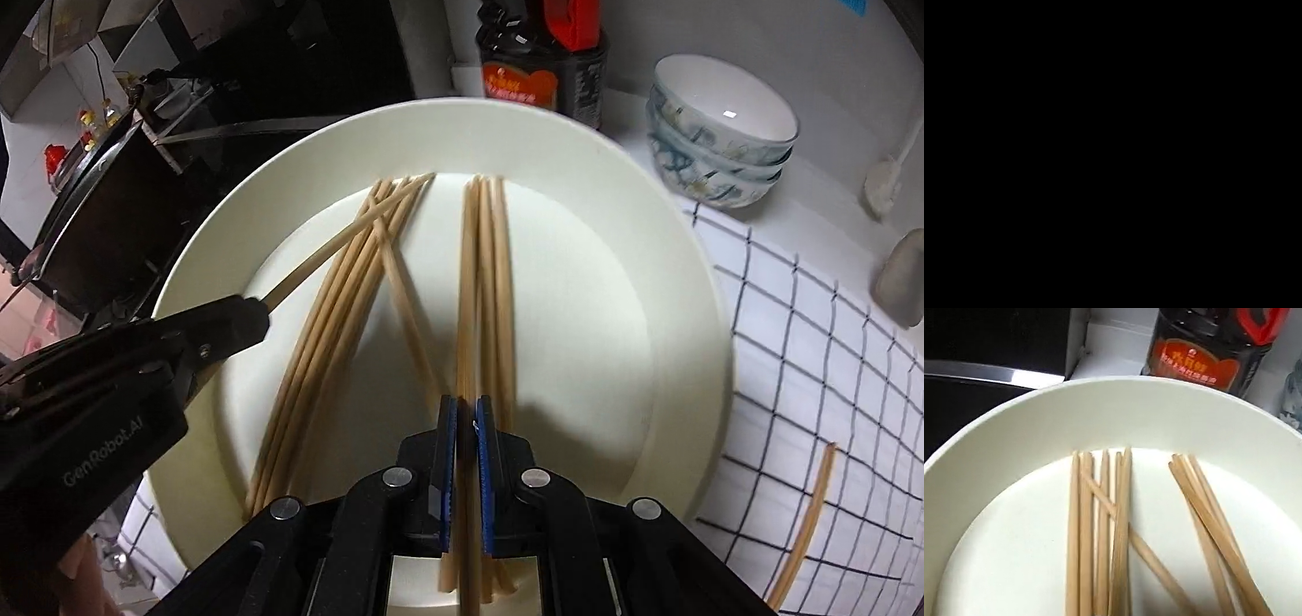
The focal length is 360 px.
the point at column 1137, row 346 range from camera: 37.6 centimetres
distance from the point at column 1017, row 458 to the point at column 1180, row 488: 11.1 centimetres
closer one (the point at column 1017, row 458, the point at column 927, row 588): the point at column 927, row 588
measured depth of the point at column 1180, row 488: 24.3 centimetres
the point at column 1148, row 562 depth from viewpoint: 20.1 centimetres
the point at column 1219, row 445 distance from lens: 25.2 centimetres
